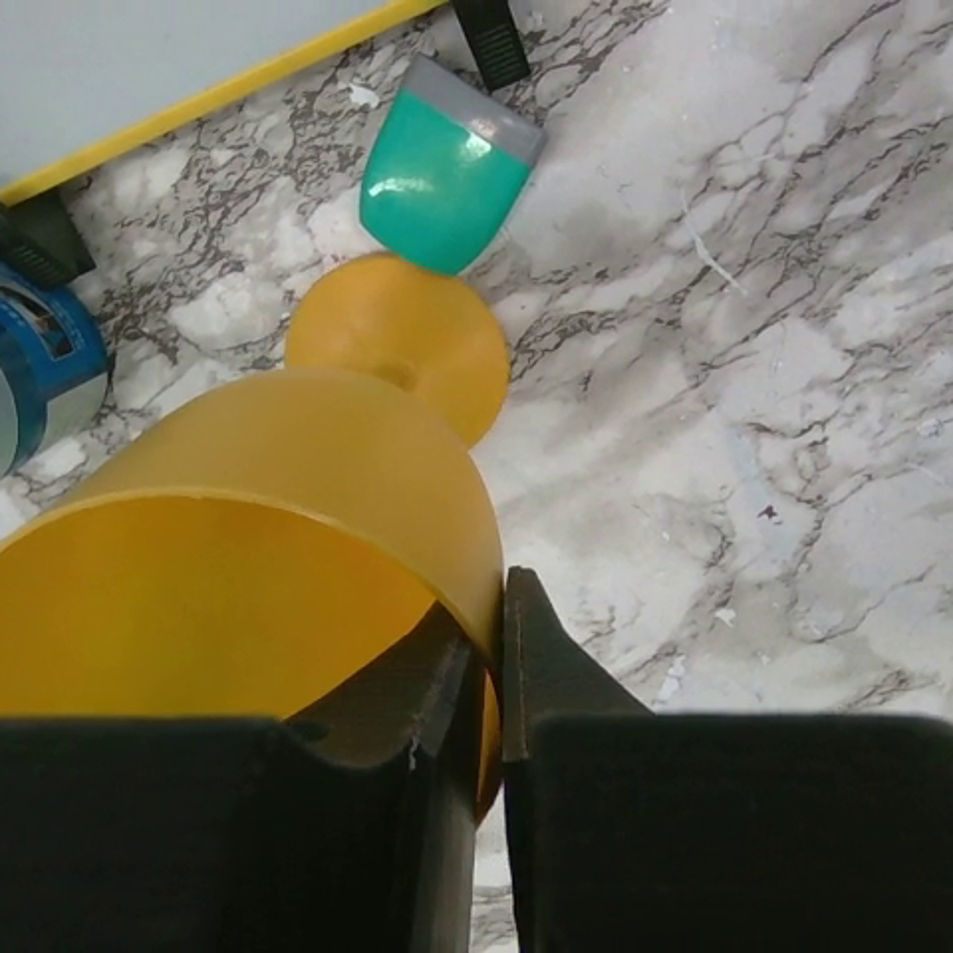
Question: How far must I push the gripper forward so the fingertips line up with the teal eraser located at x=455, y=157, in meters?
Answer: Approx. 0.130 meters

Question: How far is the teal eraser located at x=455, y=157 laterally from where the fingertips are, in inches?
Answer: Left: 0.6 inches

